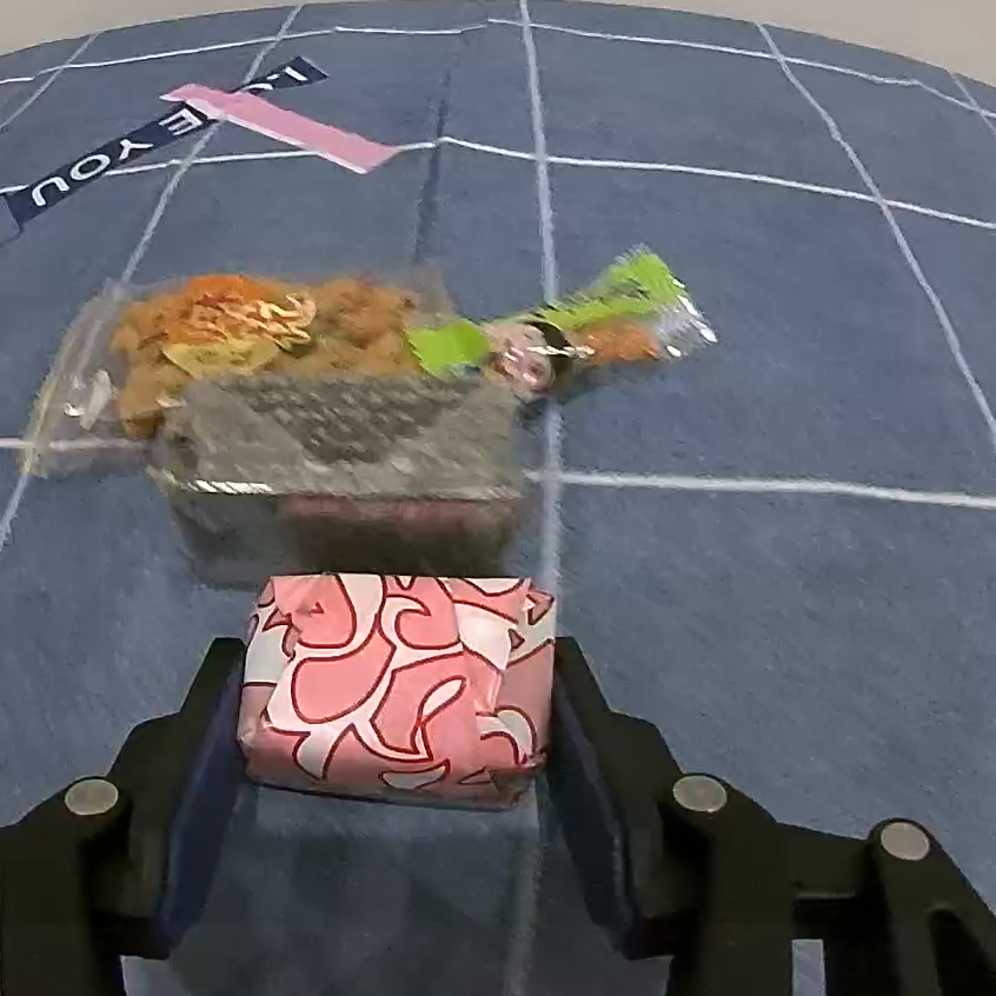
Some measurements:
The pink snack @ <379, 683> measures 4.6 centimeters across.
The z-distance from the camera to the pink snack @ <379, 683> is 10.4 centimeters.
